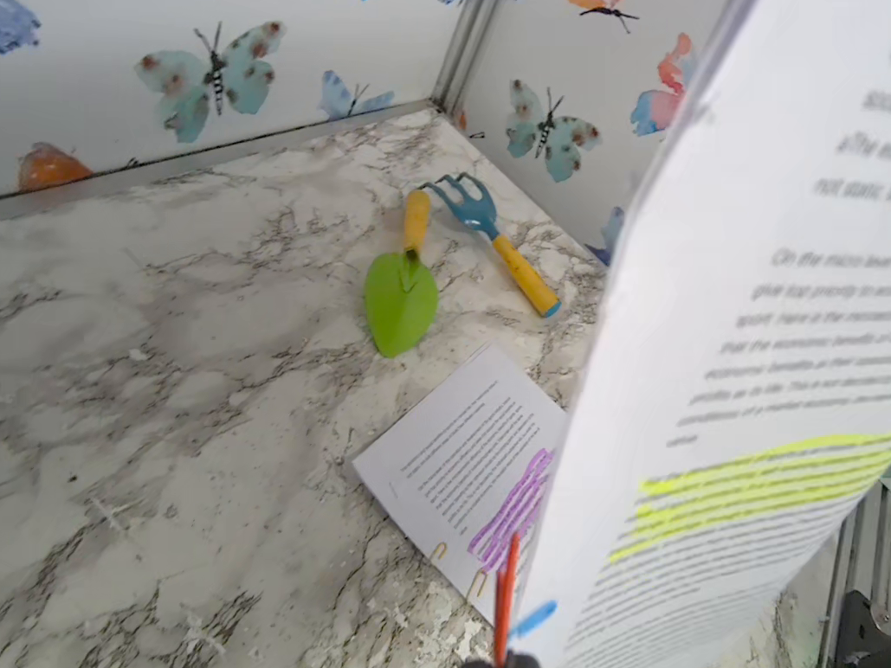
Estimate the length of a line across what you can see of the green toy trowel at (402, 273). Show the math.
Actual span ≈ 6.2 cm
Edge pixels: (367, 276), (430, 271)
Apparent span = sqrt((430 - 367)^2 + (276 - 271)^2) = 63 px
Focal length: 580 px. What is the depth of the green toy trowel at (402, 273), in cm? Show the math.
Distance from the camera = focal length * actual span / apparent span = 580 * 6.2 / 63 = 57.1 cm
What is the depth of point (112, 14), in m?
0.442
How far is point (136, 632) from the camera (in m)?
0.322
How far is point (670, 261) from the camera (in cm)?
8.1
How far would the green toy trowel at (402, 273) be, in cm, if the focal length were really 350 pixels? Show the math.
Distance from the camera = focal length * actual span / apparent span = 350 * 6.2 / 63 = 34.4 cm
